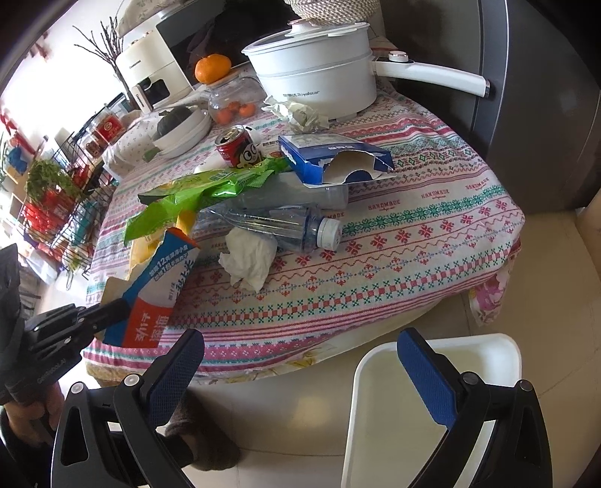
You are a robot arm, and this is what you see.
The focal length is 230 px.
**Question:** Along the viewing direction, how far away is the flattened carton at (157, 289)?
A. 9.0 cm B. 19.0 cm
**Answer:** B

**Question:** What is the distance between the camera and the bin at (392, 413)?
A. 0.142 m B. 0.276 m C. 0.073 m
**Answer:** B

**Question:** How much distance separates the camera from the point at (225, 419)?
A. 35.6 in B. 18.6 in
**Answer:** B

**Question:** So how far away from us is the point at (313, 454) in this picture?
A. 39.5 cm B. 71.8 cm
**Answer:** A

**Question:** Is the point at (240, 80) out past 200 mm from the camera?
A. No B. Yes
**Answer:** B

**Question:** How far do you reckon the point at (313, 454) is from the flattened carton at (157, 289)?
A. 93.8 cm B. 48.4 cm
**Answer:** B

